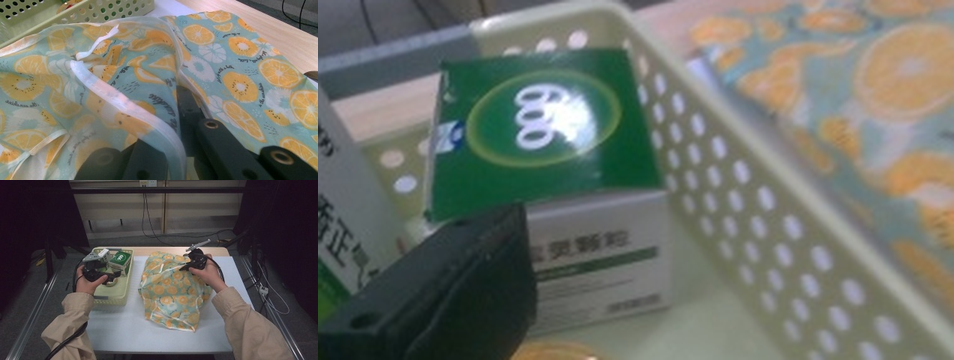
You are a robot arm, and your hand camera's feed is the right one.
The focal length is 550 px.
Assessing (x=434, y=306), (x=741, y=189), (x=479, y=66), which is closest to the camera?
(x=434, y=306)

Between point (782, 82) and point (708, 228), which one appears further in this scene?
point (782, 82)

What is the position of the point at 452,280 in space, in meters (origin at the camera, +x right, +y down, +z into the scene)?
(-0.022, 0.012, 0.072)

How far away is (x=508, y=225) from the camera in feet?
0.283

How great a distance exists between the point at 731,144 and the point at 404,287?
0.484 feet

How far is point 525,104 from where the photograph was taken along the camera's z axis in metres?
0.209

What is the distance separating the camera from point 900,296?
0.144 meters

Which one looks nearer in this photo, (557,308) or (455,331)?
(455,331)

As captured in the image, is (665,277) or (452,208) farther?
(665,277)

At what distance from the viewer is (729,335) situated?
0.224 metres

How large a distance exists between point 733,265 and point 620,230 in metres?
0.064

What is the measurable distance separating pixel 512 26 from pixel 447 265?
7.44 inches

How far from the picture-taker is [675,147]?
242 mm

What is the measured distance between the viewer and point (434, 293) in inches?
2.69

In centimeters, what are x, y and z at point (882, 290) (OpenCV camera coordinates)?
(7.1, 3.2, 14.9)

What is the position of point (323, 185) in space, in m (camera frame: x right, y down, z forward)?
(-0.101, 0.002, 0.197)

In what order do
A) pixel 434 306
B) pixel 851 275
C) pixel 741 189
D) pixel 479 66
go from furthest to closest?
1. pixel 479 66
2. pixel 741 189
3. pixel 851 275
4. pixel 434 306

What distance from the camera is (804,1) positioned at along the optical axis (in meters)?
0.409

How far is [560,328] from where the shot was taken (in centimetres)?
22.6

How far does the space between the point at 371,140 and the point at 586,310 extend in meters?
0.115

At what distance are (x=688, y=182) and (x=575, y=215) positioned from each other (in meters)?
0.076

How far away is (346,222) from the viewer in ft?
0.682

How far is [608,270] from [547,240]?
0.029 m
